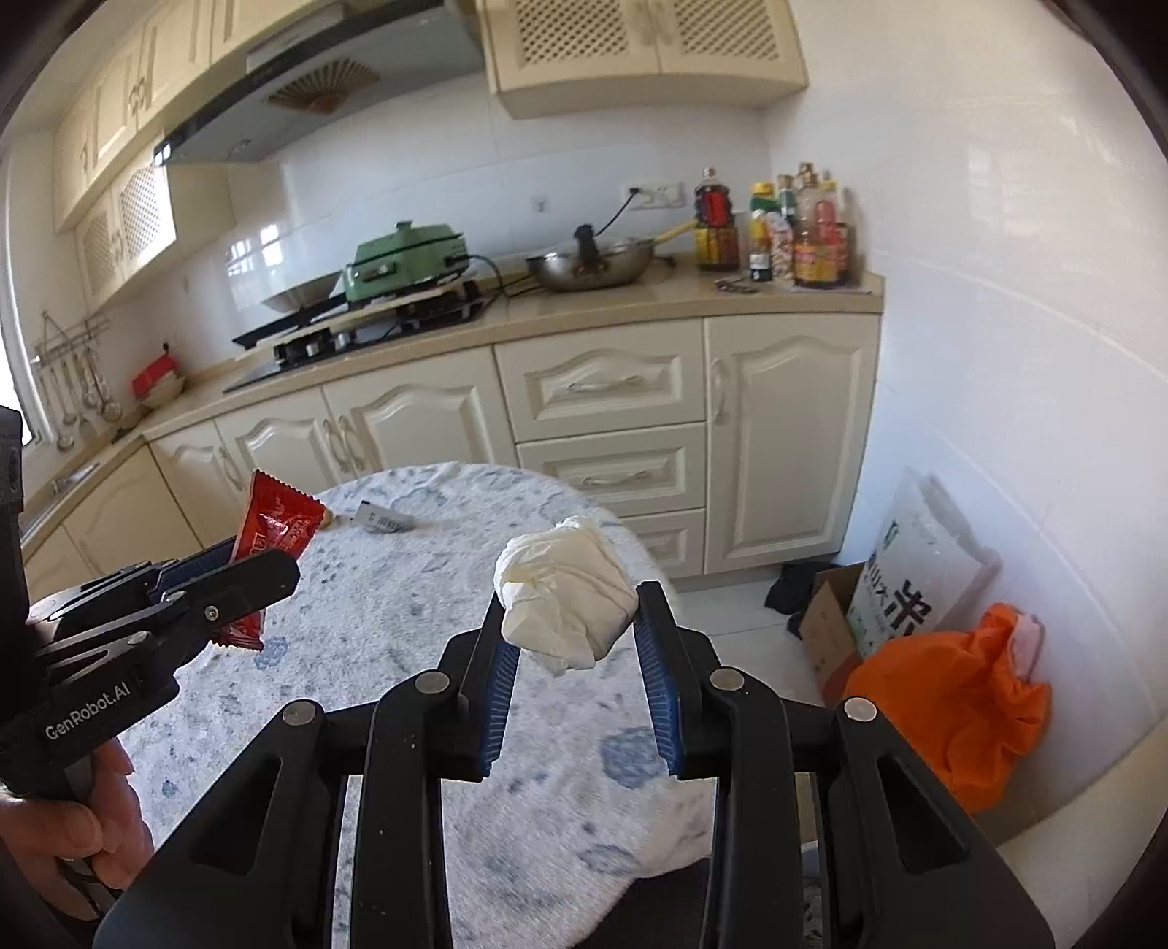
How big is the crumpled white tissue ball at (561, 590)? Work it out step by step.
Real span ≈ 3.2 cm
Opposite edges: (539, 532), (590, 668)
Span in the image = √((590 - 539)² + (668 - 532)²) = 145 px
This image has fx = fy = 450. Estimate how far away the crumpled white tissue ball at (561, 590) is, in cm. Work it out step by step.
Depth = focal length × real span / span in the image = 450 × 3.2 / 145 = 9.9 cm
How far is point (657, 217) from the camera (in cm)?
112.6
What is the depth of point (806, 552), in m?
1.078
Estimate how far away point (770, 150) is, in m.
0.981
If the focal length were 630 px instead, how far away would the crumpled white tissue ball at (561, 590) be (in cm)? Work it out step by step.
Depth = focal length × real span / span in the image = 630 × 3.2 / 145 = 13.9 cm
